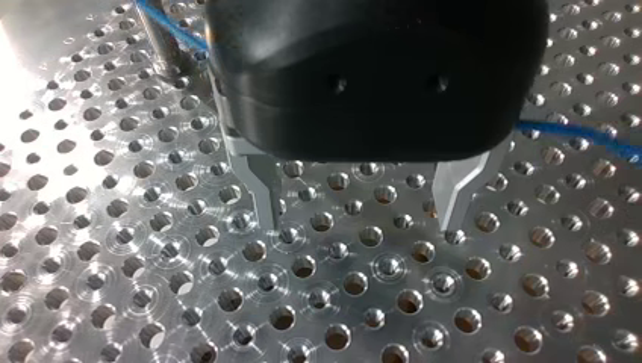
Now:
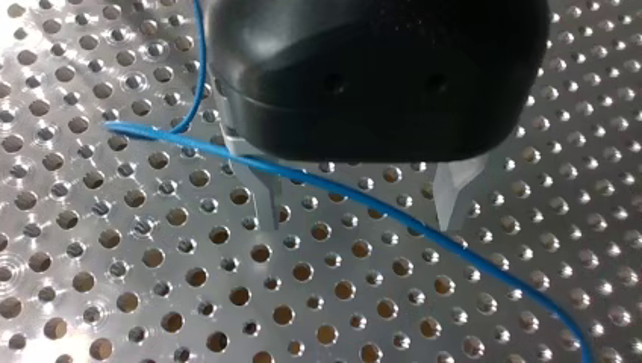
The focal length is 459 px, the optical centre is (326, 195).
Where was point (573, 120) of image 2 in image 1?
out of view
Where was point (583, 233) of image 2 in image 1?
out of view
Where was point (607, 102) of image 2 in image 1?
out of view
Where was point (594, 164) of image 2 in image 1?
out of view
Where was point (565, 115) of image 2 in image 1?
out of view
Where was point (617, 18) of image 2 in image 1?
out of view
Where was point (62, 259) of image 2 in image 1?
out of view
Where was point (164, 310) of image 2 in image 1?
out of view
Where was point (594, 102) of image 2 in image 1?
out of view
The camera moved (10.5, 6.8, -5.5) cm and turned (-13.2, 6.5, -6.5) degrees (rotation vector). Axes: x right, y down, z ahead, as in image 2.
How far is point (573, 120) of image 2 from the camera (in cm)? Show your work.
Same point in image 1: out of view, so can't triangulate
Estimated depth ≈ 24.2 cm
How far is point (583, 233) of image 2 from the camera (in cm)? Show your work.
Same point in image 1: out of view, so can't triangulate
Estimated depth ≈ 22.2 cm
